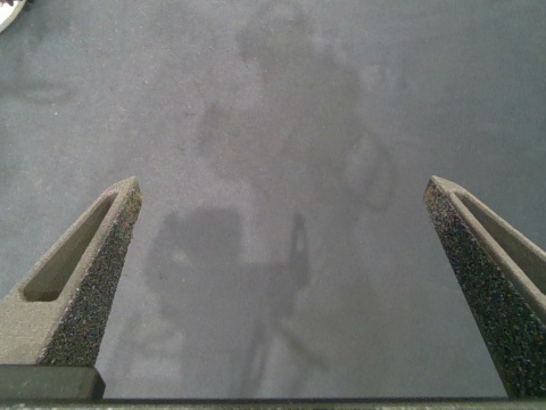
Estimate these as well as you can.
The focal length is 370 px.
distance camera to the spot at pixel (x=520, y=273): 3.4 inches
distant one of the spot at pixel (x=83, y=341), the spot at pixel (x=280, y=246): the spot at pixel (x=280, y=246)
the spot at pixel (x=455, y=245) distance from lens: 4.3 inches
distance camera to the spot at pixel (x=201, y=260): 11.5 inches
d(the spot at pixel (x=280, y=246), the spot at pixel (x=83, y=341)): 9.0 inches
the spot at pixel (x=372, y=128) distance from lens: 12.6 inches
